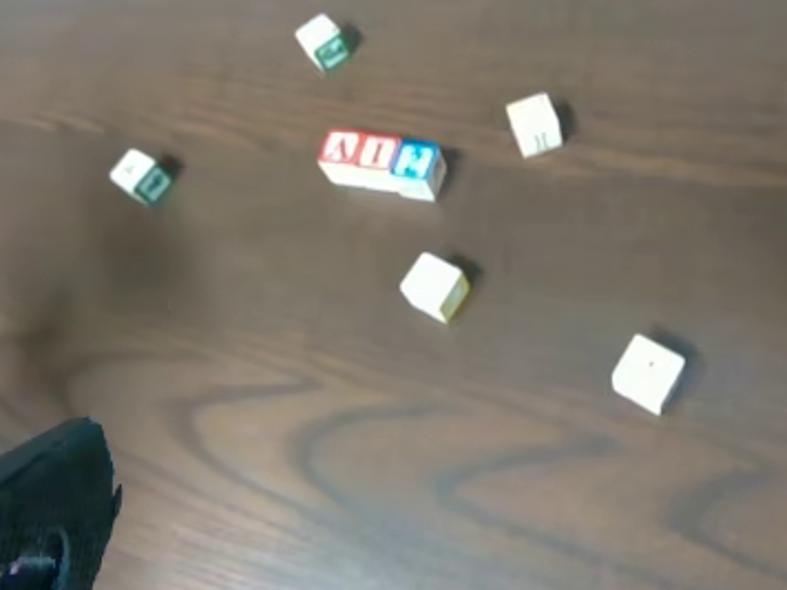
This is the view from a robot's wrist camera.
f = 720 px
depth to the large pale cube at (x=648, y=367): 0.407 m.
the large pale cube at (x=648, y=367) lateral offset: 0.112 m right.
